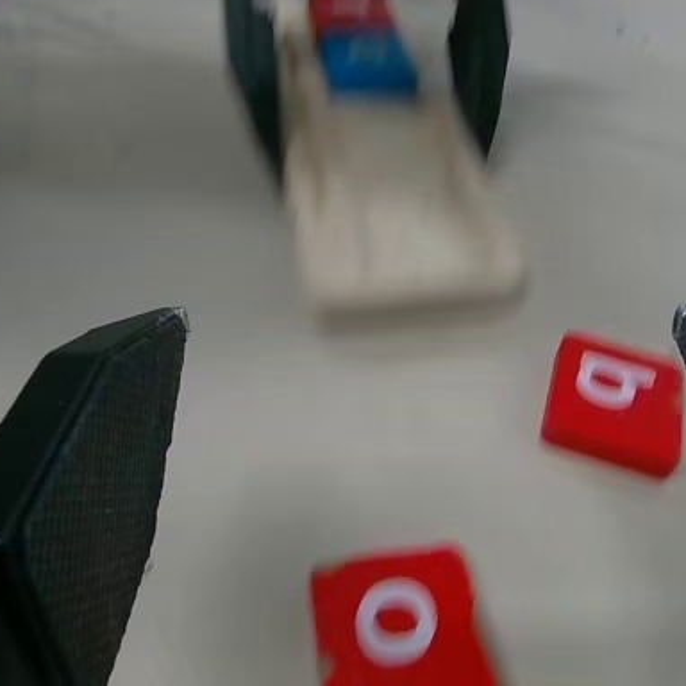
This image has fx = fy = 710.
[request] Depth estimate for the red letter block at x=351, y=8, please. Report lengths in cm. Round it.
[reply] Roughly 26 centimeters from the viewpoint.
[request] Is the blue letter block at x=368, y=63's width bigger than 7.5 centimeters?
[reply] no
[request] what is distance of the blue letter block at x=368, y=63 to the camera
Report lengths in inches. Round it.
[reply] Depth: 9 inches.
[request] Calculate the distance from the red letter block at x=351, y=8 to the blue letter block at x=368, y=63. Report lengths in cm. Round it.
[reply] My estimate is 3 centimeters.
